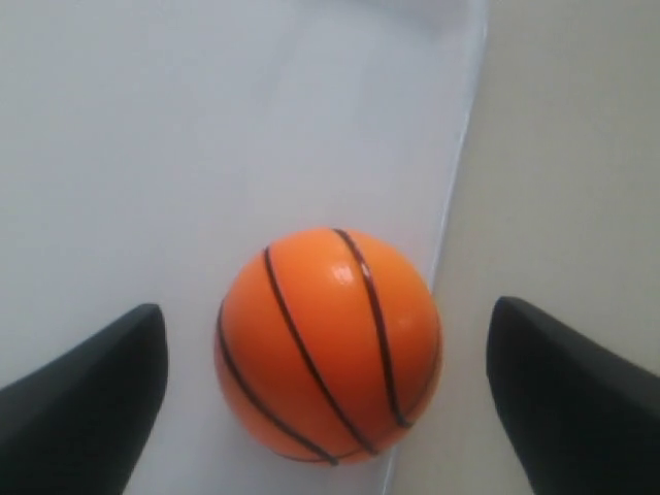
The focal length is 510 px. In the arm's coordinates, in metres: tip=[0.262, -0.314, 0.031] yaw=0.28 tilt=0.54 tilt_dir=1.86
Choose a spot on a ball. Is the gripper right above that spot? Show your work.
Ball: pixel (327, 345)
Where the gripper would land: (335, 359)
Gap right in the image ≈ -0.002 m
Gap up in the image ≈ 0.004 m
Image right, in the arm's axes = (cos(yaw), sin(yaw)) = (cos(0.28), sin(0.28)) = (0.961, 0.276)
Image up, in the arm's axes = (-sin(yaw), cos(yaw)) = (-0.276, 0.961)
Move = gap right * image right + gap up * image up = -0.002 * (0.961, 0.276) + 0.004 * (-0.276, 0.961) = (-0.003, 0.003) m
New position = tip + move = (0.262, -0.314) + (-0.003, 0.003) = (0.259, -0.311) m
Distance to move = sqrt((-0.003)^2 + 0.003^2) = 0.004 m
Lined up (within 0.02 m)? 0.004 < 0.02, so yes
